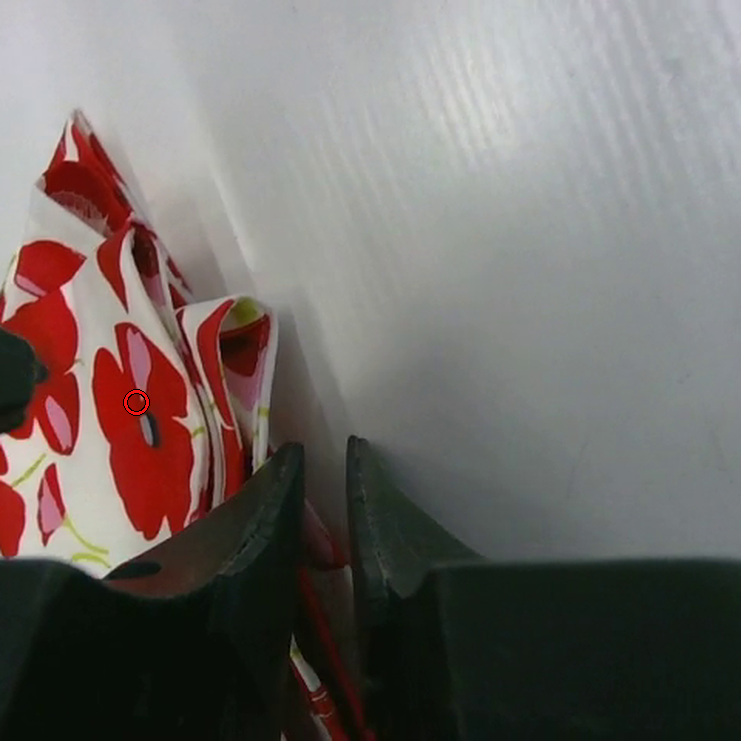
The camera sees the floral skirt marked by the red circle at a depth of 17.2 centimeters.
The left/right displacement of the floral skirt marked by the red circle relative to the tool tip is 5.4 centimeters to the left.
